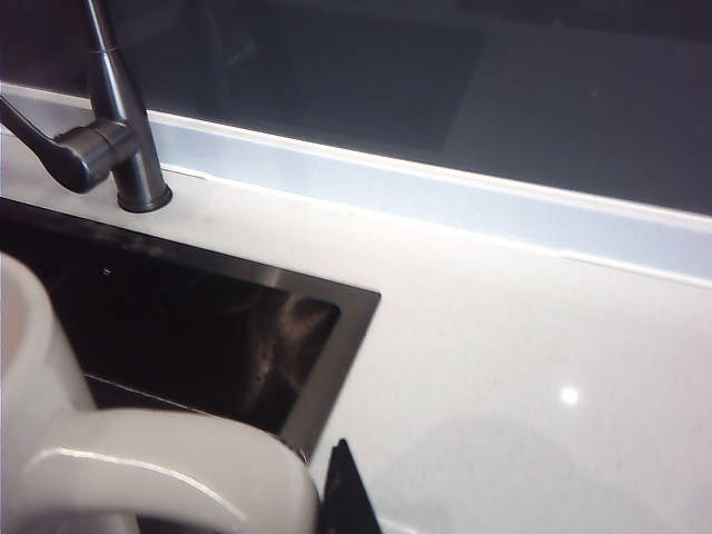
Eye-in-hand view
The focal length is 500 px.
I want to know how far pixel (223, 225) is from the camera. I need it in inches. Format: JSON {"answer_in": 18.1}
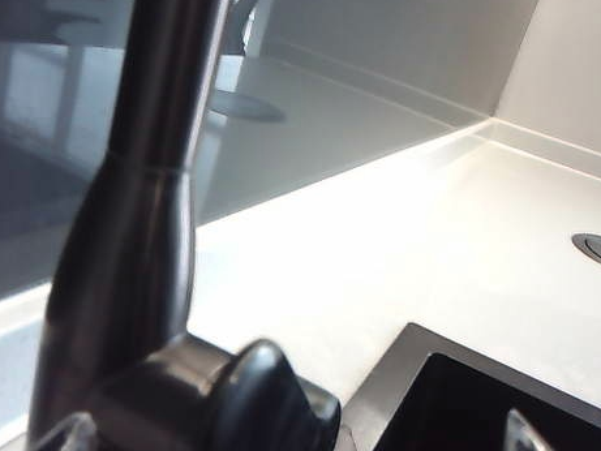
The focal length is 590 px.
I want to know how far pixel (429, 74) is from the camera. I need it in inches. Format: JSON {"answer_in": 27.0}
